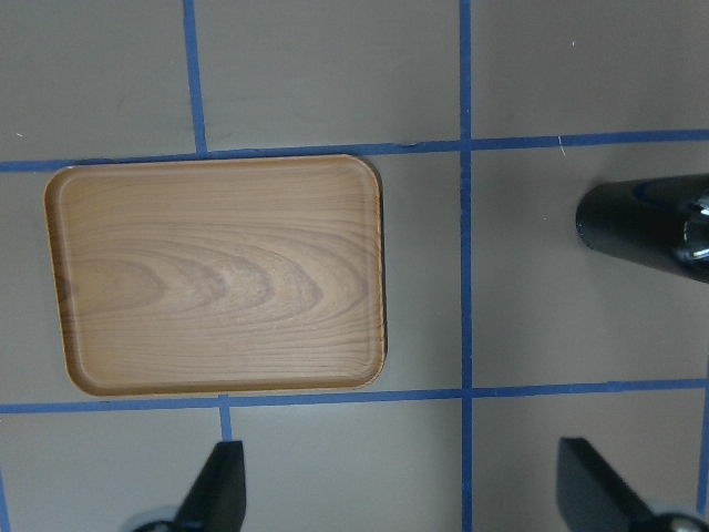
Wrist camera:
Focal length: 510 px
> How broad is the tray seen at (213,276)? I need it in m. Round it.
0.31 m
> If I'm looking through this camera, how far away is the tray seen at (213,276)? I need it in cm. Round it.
49 cm
